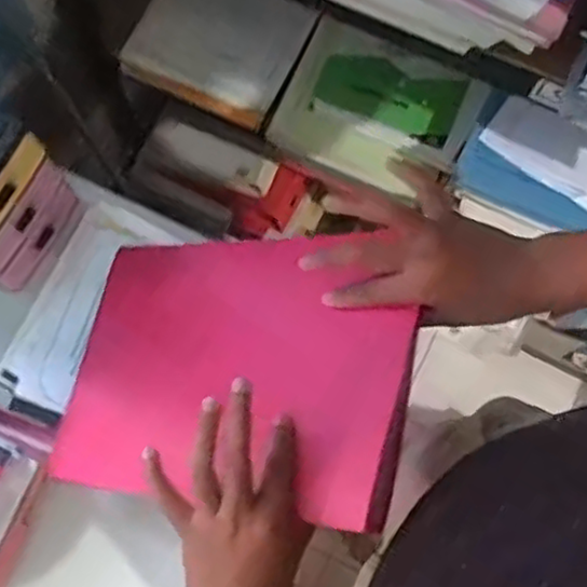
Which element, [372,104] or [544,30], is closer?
[544,30]

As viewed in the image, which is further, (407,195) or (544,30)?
(407,195)

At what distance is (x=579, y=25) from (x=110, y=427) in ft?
1.785

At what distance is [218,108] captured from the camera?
41.90 inches

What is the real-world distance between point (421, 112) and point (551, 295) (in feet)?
1.644

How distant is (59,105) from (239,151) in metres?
0.326

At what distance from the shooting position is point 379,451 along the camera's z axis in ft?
1.774

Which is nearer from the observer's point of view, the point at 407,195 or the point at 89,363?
the point at 89,363

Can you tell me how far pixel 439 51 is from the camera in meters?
0.732

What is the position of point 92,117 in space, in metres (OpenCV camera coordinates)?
(-0.313, -0.274, 1.173)

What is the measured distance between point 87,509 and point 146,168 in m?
0.810

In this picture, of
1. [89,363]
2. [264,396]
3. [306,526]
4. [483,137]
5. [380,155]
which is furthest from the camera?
[380,155]

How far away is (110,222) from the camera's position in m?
0.816

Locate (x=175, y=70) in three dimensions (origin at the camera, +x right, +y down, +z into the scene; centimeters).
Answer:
(-16.6, -31.3, 106.7)

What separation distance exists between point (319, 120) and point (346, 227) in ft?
1.602

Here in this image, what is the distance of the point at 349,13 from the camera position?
2.417ft

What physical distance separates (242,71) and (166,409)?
21.77 inches

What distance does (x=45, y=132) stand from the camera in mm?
1138

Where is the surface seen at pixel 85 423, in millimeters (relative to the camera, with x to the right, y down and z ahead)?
(-204, 128, 734)

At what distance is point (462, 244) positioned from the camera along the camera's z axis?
57.4 cm

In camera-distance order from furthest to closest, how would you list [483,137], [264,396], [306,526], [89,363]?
[483,137], [89,363], [264,396], [306,526]

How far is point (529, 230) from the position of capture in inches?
38.10

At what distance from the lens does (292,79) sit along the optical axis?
1.000 metres
